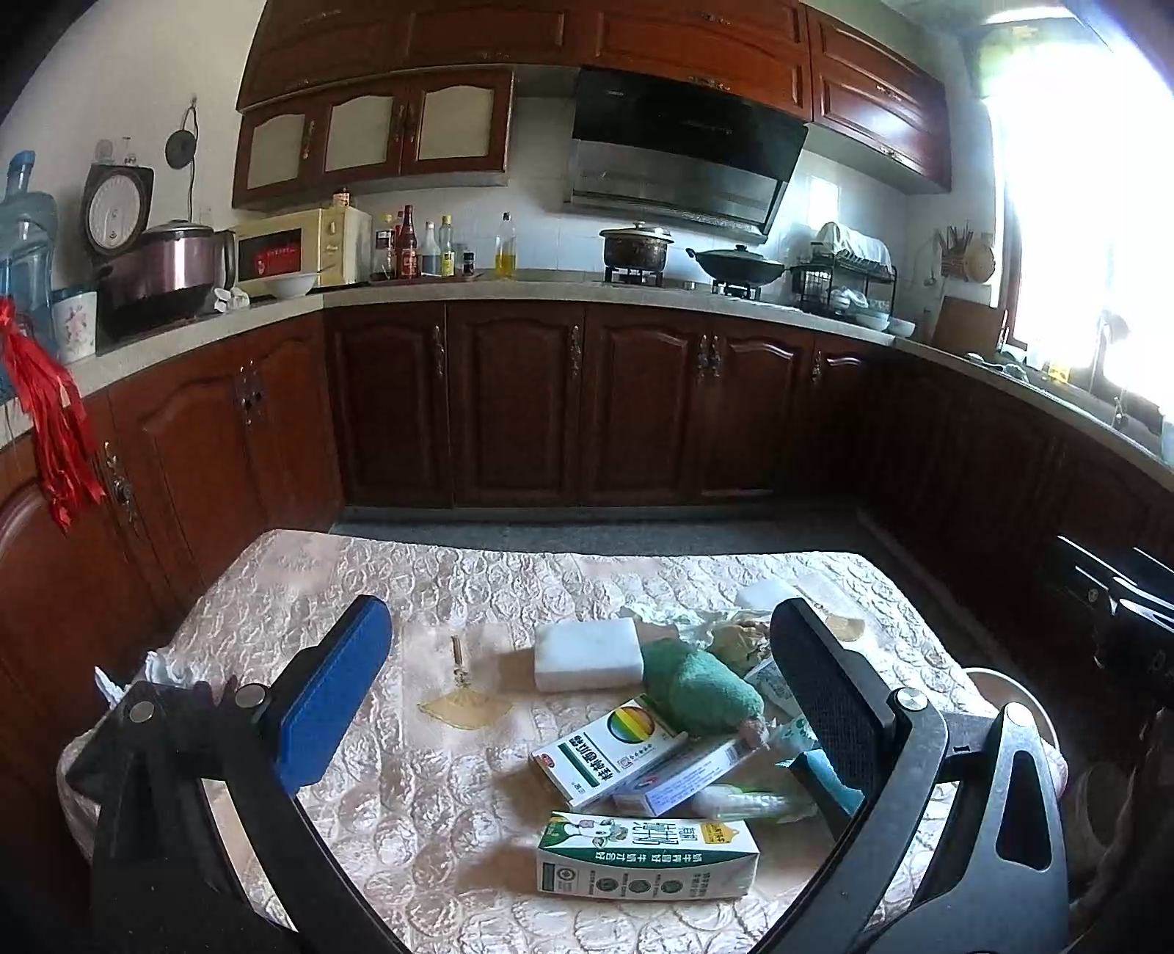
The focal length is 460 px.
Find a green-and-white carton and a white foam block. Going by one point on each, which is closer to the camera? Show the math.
Green-and-white carton: at (588, 856), depth ~ 17.5 cm
White foam block: at (596, 654), depth ~ 34.5 cm
Depths: 17.5 < 34.5
Closer: green-and-white carton
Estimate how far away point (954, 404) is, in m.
1.118
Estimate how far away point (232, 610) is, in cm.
35.1
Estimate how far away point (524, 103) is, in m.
1.317
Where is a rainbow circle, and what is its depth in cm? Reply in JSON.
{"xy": [629, 723], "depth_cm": 28.9}
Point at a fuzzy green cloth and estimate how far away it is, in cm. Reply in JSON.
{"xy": [690, 684], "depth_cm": 29.7}
